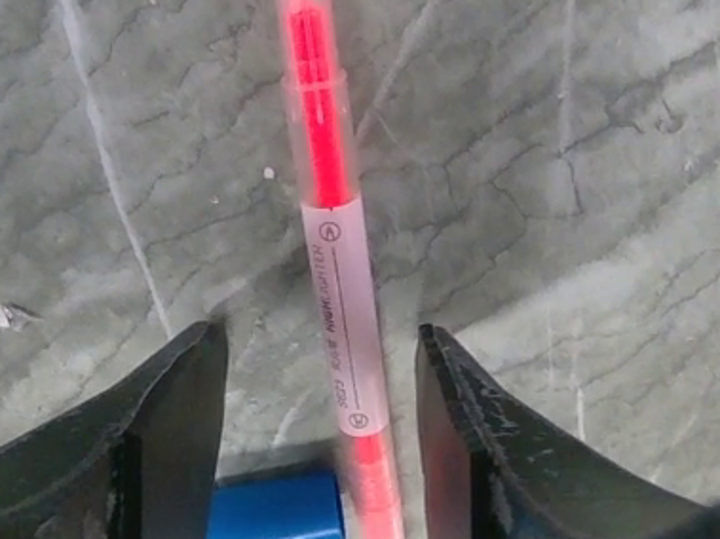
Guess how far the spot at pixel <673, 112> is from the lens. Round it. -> Roughly 13 cm
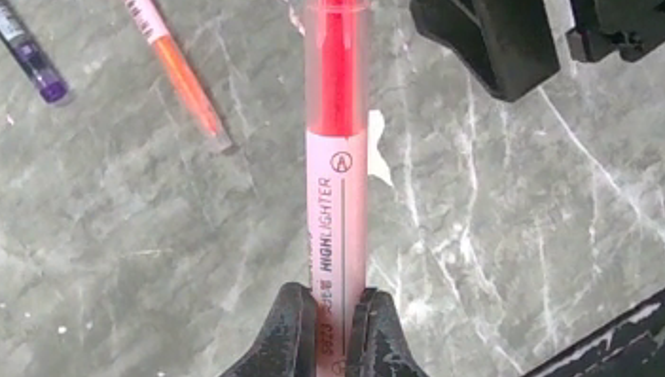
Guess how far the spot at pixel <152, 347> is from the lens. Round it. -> Roughly 35 cm
